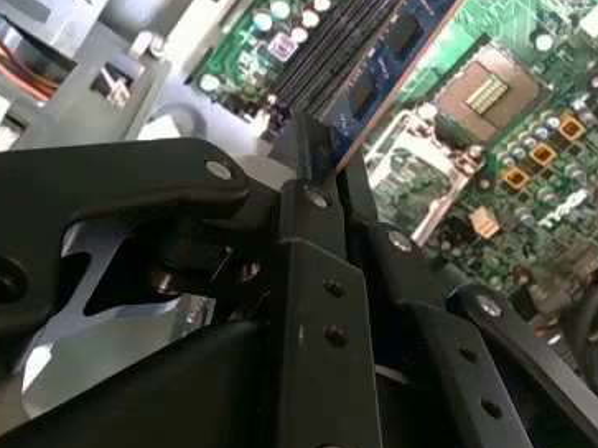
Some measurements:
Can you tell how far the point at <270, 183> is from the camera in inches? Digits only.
5.1
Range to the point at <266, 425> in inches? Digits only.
2.7
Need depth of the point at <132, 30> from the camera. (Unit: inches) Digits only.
12.4
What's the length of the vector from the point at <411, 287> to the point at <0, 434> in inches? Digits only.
2.7
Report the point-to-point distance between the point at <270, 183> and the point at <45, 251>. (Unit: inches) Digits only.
2.4
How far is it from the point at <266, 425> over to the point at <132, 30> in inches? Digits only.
11.2
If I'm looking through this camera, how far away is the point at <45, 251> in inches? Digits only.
3.0
